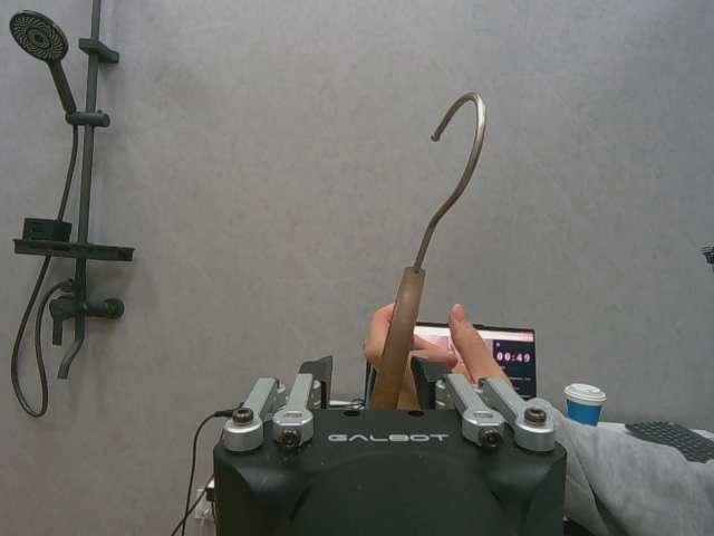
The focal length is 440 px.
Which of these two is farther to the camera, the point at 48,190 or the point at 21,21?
the point at 48,190

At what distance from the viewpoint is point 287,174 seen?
1.231 m

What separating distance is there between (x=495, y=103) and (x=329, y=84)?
46.4cm

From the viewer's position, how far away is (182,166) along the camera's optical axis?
1244 mm

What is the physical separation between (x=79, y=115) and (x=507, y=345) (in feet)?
4.167

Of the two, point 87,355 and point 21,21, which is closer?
point 21,21

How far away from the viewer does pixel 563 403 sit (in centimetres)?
119.9

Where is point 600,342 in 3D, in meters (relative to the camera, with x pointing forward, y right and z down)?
(1.211, 0.690, 0.196)

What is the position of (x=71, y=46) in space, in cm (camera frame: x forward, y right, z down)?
(124.5, -80.8, -64.9)

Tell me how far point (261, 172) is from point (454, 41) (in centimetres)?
64.6

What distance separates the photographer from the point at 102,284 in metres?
1.264

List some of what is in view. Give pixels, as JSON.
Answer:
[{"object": "wooden hanger", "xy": [398, 336]}]

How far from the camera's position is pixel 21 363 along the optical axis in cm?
127.8

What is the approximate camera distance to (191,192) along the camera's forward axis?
1245 mm

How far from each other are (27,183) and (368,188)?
3.266 ft

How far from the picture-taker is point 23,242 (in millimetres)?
1123

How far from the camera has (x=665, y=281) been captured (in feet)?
3.926
